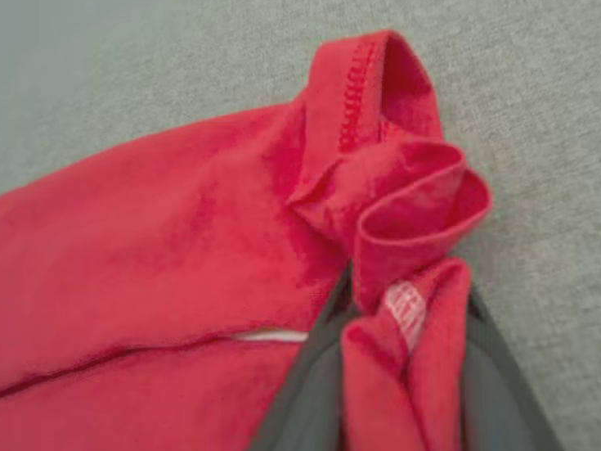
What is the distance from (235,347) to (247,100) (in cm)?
9.2

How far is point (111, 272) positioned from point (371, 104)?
77 millimetres

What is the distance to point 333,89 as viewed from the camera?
0.095m

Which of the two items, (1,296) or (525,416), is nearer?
(525,416)

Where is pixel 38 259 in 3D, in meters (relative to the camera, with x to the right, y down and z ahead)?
(-0.071, 0.010, 0.126)

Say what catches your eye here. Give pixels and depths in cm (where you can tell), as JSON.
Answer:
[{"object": "small pale label", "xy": [405, 310], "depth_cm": 7.4}, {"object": "rolled hem", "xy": [405, 200]}]

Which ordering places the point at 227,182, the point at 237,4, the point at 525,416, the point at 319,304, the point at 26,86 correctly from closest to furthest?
1. the point at 525,416
2. the point at 319,304
3. the point at 227,182
4. the point at 237,4
5. the point at 26,86

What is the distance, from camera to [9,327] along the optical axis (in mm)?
119

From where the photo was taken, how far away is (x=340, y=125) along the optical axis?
0.301ft

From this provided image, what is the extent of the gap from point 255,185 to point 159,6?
0.589ft

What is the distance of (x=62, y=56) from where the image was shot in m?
0.257

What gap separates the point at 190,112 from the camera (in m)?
0.163

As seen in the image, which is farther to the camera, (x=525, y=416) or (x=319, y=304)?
(x=319, y=304)

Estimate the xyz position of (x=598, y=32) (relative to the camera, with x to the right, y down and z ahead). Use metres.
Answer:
(0.082, -0.055, 0.098)

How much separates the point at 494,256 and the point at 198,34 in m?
0.168

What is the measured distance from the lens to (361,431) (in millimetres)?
63

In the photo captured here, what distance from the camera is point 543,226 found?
0.083 meters

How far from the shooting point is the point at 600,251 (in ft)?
0.245
